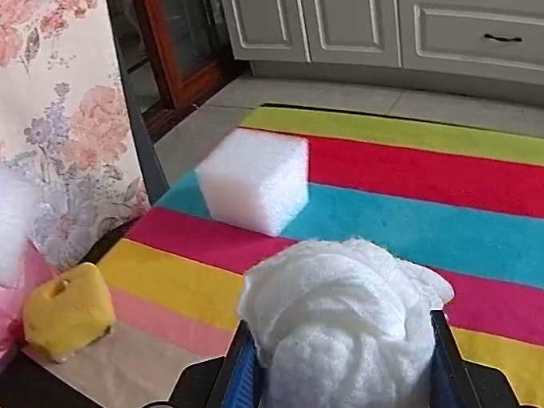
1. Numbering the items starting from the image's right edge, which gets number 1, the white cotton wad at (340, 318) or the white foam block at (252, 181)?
the white cotton wad
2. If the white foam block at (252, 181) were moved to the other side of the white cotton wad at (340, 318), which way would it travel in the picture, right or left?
right
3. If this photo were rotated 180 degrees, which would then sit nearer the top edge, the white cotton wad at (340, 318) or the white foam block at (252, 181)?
the white cotton wad
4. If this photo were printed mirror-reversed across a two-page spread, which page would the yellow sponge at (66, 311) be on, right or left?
right
